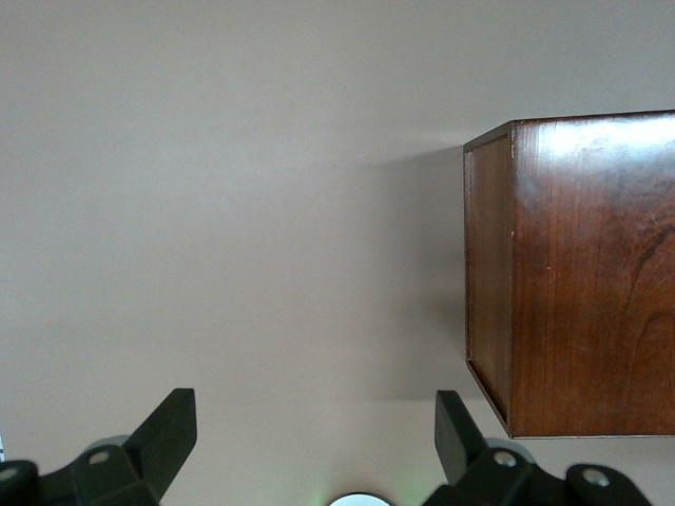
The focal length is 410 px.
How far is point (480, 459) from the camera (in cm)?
11.0
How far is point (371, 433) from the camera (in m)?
0.692
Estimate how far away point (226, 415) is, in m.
0.704
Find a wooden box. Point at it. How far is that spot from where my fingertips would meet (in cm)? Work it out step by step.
Where the fingertips would meet: pixel (315, 412), depth ≈ 16.4 cm
Wooden box: pixel (571, 195), depth ≈ 41.0 cm
Forward = object depth - fingertip depth = 41.0 - 16.4 = 24.6 cm
Right of the fingertips ≈ 24.3 cm
Down from the fingertips ≈ -12.5 cm
Straight-line distance = √(forward² + right² + down²) = √(24.6² + 24.3² + (-12.5)²) = 36.8 cm
